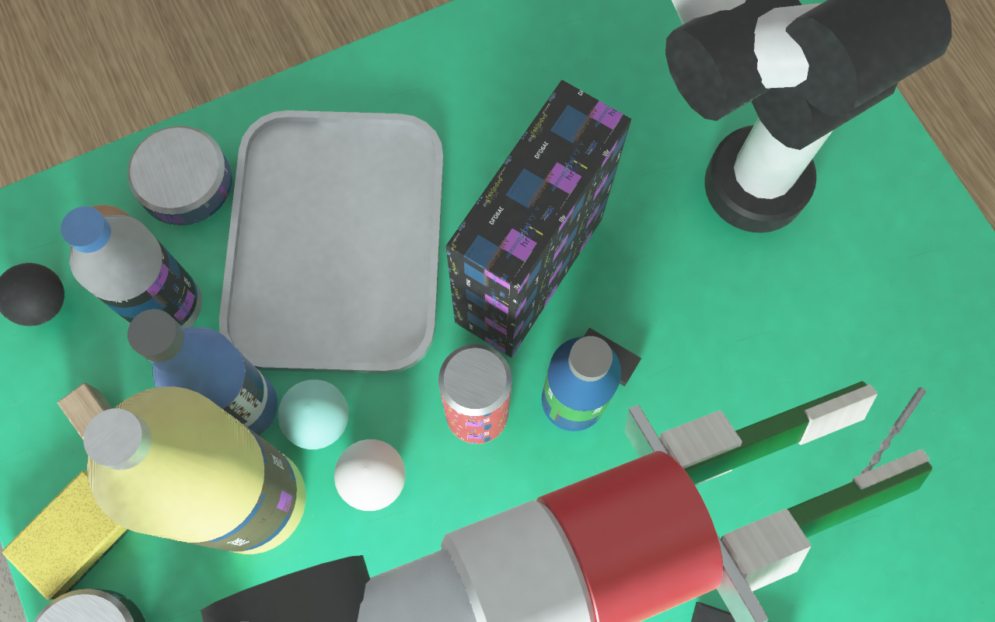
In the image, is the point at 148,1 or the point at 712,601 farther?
the point at 148,1

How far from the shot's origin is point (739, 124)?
903 millimetres

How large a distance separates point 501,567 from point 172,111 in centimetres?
152.9

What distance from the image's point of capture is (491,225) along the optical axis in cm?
66.7

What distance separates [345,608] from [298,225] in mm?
531

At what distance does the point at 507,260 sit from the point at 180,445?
0.244m

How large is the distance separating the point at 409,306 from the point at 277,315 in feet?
0.377

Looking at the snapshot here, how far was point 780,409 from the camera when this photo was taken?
32.50 inches

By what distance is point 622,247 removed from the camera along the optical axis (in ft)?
2.844

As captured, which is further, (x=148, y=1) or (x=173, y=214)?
(x=148, y=1)

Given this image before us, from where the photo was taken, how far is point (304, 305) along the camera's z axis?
2.773 ft

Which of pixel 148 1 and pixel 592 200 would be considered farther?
pixel 148 1

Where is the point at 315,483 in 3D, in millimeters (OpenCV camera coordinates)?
(-151, 144, 804)

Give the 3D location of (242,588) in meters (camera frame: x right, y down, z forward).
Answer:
(-0.205, 0.223, 0.779)

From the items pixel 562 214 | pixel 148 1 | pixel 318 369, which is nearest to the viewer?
pixel 562 214

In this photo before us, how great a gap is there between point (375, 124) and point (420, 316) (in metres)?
0.190

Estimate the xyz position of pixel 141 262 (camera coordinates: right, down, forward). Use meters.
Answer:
(-0.263, -0.036, 0.716)

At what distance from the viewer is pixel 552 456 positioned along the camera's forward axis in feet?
2.664

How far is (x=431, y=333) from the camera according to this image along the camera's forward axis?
0.830m

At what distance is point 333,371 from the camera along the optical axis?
0.827m

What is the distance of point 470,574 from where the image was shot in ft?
1.291

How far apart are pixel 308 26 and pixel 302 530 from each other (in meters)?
1.233

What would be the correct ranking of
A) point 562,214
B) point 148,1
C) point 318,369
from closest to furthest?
point 562,214
point 318,369
point 148,1
